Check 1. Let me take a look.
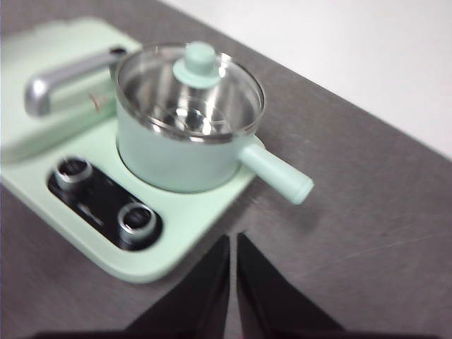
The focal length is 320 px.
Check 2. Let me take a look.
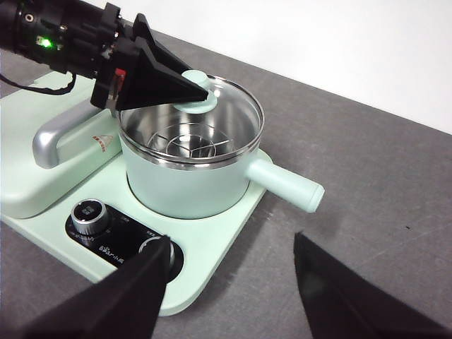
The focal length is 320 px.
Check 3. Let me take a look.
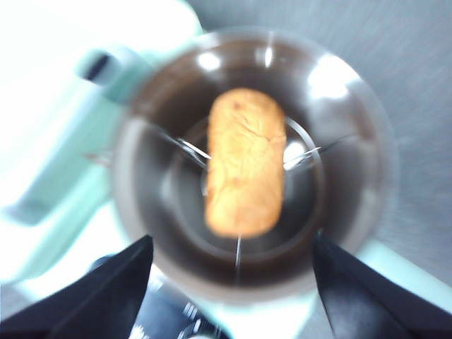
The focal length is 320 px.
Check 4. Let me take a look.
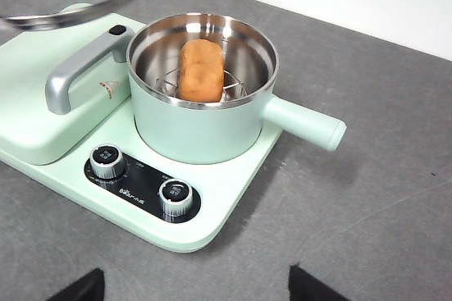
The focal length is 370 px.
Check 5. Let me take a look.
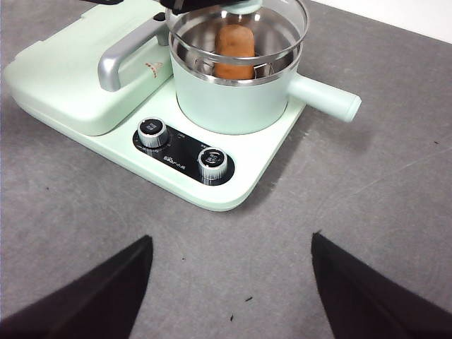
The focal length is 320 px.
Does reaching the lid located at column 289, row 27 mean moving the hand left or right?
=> Right.
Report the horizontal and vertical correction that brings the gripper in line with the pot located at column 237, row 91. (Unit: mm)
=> Shift 6 millimeters to the right and 25 millimeters up.
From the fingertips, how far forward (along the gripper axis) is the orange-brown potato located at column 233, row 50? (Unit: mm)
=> Something like 286 millimeters.
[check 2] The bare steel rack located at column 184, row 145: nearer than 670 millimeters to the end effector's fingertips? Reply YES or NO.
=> YES
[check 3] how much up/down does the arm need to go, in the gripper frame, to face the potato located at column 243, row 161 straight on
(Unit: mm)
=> The potato located at column 243, row 161 is 13 millimeters up.
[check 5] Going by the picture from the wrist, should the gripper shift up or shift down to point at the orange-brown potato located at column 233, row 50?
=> It has to go up to point at the orange-brown potato located at column 233, row 50.
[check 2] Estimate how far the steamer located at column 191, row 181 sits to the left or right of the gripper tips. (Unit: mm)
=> My estimate is 39 millimeters to the left.
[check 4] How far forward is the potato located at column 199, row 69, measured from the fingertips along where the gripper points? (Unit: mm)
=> I'd say 287 millimeters.
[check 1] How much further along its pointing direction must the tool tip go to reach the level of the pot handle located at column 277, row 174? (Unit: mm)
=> The pot handle located at column 277, row 174: 195 millimeters.
